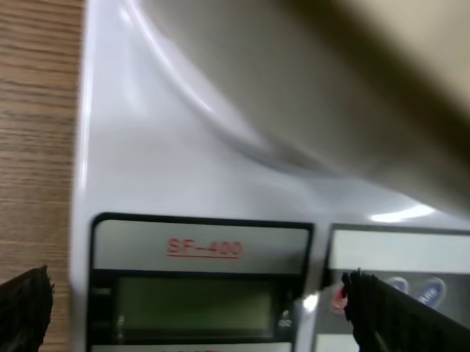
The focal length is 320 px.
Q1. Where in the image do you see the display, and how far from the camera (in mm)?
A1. <191, 305>, 98 mm

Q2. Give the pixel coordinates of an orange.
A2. not in frame

